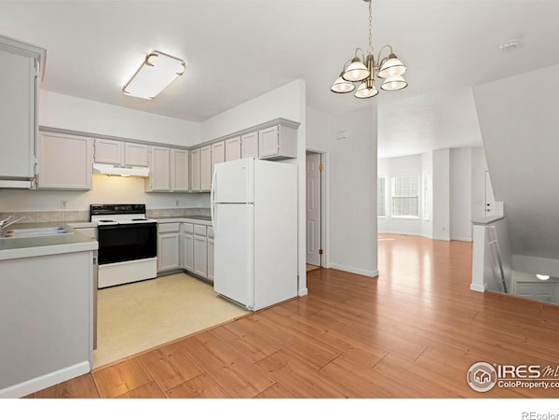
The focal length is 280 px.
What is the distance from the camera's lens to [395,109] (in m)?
4.96

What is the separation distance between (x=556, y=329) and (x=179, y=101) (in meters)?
5.32

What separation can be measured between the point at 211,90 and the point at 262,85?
74 centimetres

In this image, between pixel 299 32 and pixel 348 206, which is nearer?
pixel 299 32

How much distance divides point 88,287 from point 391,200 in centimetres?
1019

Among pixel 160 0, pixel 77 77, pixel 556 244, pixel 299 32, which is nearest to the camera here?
pixel 160 0

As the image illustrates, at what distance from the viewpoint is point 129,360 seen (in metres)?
2.19

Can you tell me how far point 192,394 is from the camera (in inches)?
70.6

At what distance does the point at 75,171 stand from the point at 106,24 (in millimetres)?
2341

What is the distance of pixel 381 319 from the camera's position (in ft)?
9.57

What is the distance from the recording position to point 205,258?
4.16m

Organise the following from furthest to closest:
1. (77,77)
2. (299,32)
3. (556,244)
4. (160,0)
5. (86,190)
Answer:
(556,244)
(86,190)
(77,77)
(299,32)
(160,0)

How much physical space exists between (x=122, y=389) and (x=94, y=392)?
164 mm

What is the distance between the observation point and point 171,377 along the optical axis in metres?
1.97

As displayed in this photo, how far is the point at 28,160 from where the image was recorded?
187cm

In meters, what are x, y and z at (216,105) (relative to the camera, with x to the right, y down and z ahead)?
(-1.01, -1.69, 4.51)

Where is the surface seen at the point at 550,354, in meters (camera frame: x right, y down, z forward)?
(2.16, 1.15, 2.20)

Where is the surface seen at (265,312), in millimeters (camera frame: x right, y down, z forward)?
(-159, 1146, 3144)

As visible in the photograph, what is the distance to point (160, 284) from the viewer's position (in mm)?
4210

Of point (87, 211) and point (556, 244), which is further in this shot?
point (556, 244)

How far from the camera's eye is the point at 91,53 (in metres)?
2.95

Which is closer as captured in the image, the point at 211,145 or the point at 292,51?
the point at 292,51

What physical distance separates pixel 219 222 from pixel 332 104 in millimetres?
2673
